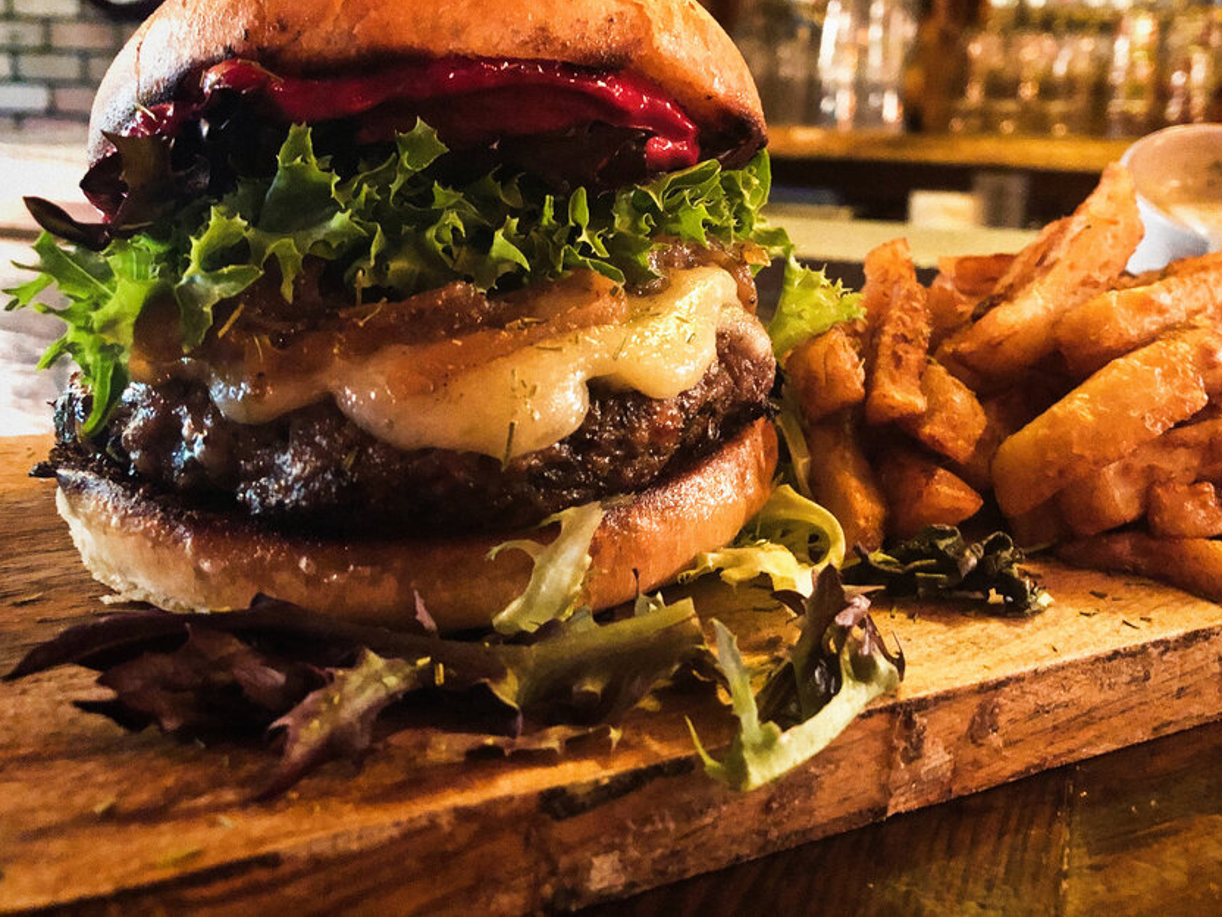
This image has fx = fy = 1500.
Prompt: how far the frisée lettuce near (381, 240) from the bottom bun near (400, 567)
In m, please.
Response: About 0.052 metres apart.

Prompt: From the viewpoint of this shot, is the melted cheese near (513, 378) under 0.17 metres away?
Response: no

Prompt: Camera distance of the burger near (416, 284)? In m, please.
Response: 0.240 metres from the camera.

